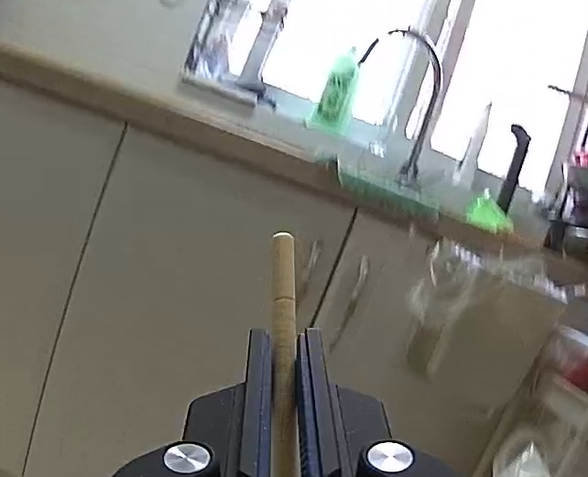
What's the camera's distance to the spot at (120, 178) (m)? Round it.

0.84

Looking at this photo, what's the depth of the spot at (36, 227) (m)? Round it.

0.84

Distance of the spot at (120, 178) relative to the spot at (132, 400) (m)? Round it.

0.36

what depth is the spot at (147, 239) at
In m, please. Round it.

0.85

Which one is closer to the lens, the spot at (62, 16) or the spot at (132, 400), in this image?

spot at (132, 400)

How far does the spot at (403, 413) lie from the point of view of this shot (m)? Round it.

0.86

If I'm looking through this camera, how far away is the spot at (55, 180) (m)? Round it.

0.84

